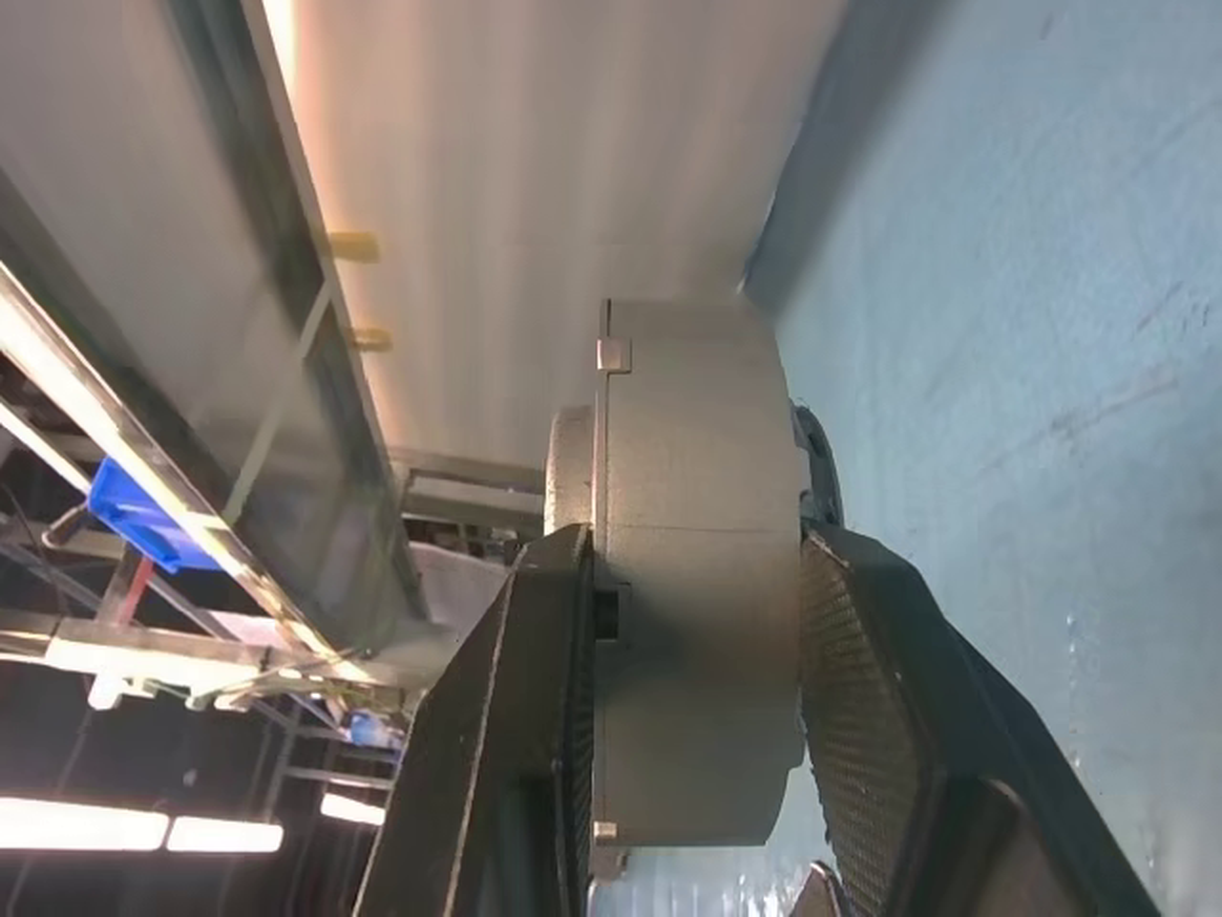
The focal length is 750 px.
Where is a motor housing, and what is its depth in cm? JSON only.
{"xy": [697, 652], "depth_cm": 8.9}
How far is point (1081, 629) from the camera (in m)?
0.207
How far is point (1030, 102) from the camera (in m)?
0.280
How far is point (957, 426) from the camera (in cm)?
29.1
